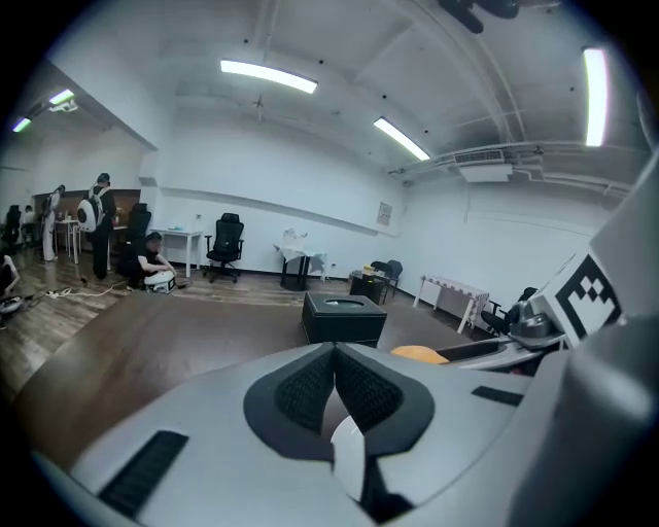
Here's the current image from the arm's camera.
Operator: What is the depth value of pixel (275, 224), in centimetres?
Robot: around 325.4cm
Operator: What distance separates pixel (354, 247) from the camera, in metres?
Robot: around 4.209m
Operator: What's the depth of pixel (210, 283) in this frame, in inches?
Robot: around 90.6in
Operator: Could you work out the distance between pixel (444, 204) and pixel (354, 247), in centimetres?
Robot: around 265.8cm
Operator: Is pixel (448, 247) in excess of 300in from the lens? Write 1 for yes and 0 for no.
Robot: 0
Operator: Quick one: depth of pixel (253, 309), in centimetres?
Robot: around 52.5cm
